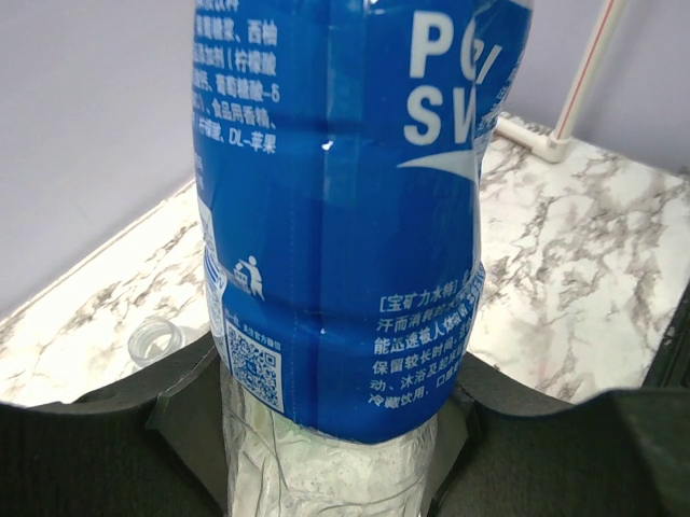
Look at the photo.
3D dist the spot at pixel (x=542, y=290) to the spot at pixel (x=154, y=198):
24.5 in
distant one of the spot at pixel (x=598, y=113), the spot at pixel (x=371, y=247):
the spot at pixel (x=598, y=113)
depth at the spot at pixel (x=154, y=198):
27.9 in
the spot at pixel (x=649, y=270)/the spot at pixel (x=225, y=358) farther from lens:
the spot at pixel (x=649, y=270)
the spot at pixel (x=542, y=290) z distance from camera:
22.2 in
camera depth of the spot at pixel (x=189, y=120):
27.1 in
